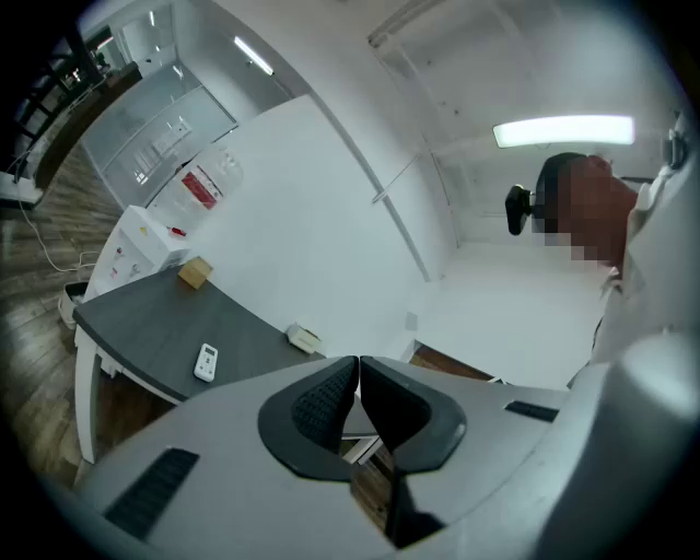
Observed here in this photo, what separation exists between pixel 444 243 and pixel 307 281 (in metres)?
1.907

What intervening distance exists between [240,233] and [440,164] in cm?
238.1

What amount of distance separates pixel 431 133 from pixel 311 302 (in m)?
2.329

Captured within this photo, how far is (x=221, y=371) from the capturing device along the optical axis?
0.349 m

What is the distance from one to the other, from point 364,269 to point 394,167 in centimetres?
102.9

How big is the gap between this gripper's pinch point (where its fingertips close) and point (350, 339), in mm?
1450

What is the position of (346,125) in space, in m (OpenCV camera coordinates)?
(-0.054, -1.217, 1.036)

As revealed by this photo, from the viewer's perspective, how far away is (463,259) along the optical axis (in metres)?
2.160

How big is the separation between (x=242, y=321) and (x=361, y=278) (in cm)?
96.3

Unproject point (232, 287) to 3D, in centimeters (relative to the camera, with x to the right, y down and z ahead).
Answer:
(-73.4, 5.9, 87.4)

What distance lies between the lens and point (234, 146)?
0.712 meters

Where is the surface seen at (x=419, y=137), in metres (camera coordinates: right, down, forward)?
(0.797, -1.684, 1.540)

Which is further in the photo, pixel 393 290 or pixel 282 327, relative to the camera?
pixel 393 290

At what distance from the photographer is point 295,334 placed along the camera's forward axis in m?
0.992

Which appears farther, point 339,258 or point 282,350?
point 339,258

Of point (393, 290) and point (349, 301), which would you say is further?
point (393, 290)

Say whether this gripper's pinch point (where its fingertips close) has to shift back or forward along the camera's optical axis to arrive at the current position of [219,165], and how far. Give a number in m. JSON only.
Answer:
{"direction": "forward", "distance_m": 0.418}

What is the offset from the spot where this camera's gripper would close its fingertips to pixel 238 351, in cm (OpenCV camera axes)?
(-42.4, 21.8, 39.2)

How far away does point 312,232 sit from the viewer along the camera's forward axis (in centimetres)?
111.2

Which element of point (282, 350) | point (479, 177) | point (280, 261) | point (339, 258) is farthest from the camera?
point (479, 177)

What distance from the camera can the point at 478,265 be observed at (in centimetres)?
196.0

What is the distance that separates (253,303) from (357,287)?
81.9 cm

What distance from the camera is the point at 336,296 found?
1.309m

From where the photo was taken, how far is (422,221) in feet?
5.682

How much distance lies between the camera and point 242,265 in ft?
2.920

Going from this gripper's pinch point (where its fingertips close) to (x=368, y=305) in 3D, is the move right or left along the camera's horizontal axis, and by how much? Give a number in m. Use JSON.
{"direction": "right", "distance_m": 0.134}

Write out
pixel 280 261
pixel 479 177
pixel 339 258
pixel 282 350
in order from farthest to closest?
pixel 479 177 > pixel 339 258 > pixel 280 261 > pixel 282 350
